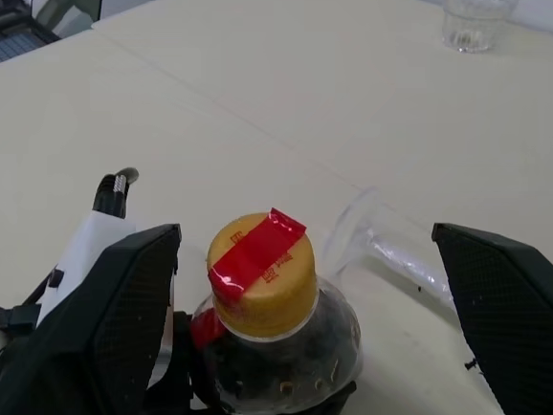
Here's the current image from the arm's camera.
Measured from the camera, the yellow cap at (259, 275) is 100 millimeters away.
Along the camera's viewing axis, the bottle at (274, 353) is 121 millimeters out.
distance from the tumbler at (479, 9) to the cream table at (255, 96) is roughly 278 millimeters
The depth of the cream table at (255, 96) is 426 millimeters.
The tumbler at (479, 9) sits 426 millimeters from the camera.
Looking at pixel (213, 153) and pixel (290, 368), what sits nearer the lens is pixel (290, 368).
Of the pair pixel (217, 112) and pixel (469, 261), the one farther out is pixel (217, 112).
